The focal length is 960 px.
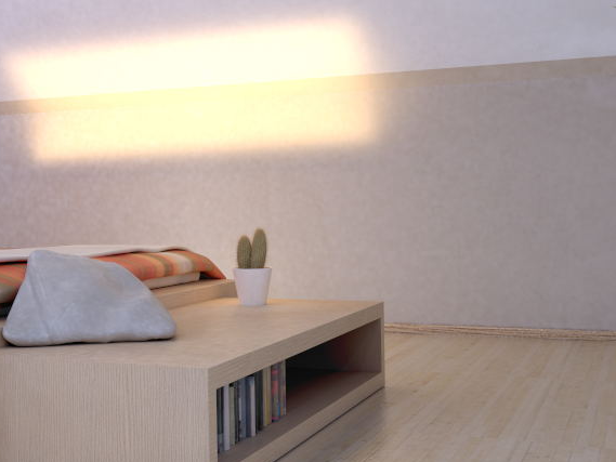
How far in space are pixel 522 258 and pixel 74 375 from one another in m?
2.97

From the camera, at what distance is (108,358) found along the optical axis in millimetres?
2236

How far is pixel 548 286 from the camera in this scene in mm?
4686

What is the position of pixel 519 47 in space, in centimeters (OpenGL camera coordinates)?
(98, 86, -456)

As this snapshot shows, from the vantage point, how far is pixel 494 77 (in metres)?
4.72

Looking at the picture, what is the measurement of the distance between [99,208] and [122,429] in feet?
11.3

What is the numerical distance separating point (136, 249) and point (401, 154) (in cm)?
181

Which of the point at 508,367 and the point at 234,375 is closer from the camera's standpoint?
the point at 234,375

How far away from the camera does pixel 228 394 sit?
2.38m

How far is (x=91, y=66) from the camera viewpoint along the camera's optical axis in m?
5.25

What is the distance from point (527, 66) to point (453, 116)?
422 millimetres

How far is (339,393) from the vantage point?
309 cm

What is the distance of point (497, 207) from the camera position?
4.75 m

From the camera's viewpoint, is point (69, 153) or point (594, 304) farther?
point (69, 153)

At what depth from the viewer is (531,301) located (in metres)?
4.71

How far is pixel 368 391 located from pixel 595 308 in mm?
1741

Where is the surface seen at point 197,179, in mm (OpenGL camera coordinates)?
(-611, 287, -5273)

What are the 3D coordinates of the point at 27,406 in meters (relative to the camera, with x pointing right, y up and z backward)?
(-0.67, -0.42, -2.26)

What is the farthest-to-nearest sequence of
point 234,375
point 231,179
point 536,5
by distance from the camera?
point 231,179, point 536,5, point 234,375

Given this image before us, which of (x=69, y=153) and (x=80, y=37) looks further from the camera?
(x=69, y=153)

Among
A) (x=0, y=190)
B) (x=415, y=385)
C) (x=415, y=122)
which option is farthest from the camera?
(x=0, y=190)

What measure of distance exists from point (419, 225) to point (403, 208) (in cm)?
12

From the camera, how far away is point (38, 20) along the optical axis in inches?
200
